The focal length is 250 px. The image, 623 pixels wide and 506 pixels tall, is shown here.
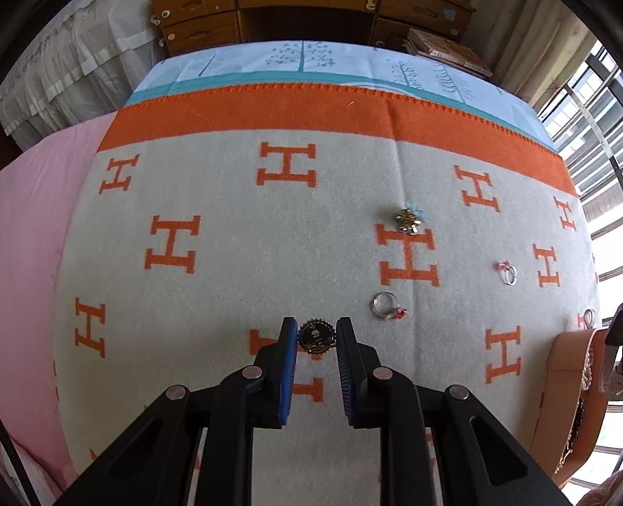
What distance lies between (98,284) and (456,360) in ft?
0.957

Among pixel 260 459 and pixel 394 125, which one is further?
pixel 394 125

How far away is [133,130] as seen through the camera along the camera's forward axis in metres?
0.205

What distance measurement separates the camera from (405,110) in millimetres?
217

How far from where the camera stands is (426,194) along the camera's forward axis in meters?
0.185

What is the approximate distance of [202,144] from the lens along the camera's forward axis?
0.641ft

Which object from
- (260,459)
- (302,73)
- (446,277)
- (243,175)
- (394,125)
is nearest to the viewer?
(260,459)

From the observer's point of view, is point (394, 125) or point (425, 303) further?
point (394, 125)

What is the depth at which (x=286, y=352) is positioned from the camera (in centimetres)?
9.1

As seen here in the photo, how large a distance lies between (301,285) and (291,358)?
0.073 meters

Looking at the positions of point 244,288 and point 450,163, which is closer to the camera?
point 244,288

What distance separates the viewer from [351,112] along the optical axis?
0.690ft

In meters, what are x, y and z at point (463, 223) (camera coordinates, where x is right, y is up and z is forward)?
(0.125, 0.025, 0.179)

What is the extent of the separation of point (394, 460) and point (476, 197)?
220 millimetres

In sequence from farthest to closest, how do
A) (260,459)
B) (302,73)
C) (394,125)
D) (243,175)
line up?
1. (302,73)
2. (394,125)
3. (243,175)
4. (260,459)

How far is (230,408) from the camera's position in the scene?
0.060 metres

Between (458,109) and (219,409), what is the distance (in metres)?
0.347

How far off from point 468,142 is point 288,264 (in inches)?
8.93

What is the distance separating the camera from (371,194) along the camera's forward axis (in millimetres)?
183

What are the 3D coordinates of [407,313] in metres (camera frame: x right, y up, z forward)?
(0.065, -0.040, 0.157)

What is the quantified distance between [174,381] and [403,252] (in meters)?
0.186

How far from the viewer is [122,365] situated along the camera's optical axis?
0.451 ft

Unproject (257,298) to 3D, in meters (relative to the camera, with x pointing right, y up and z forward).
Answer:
(-0.035, -0.029, 0.158)
